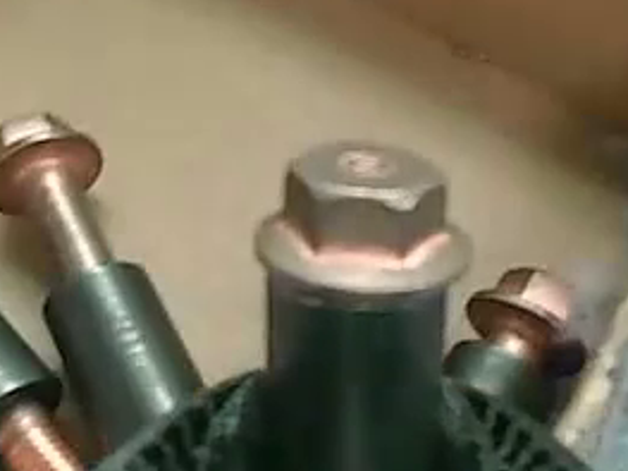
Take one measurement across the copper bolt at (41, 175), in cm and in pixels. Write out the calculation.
Real size ≈ 2.3 cm
Edges: (36, 115), (48, 246)
Size in the image = √((48 − 36)² + (246 − 115)²) = 132 px
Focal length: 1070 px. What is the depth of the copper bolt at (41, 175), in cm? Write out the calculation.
Distance = focal length × real size ÷ size in the image = 1070 × 2.3 ÷ 132 = 18.6 cm
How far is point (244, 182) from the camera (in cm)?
19.9
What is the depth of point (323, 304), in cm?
9.9
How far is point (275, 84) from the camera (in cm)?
21.2
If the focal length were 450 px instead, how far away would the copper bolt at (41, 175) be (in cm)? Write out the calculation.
Distance = focal length × real size ÷ size in the image = 450 × 2.3 ÷ 132 = 7.8 cm
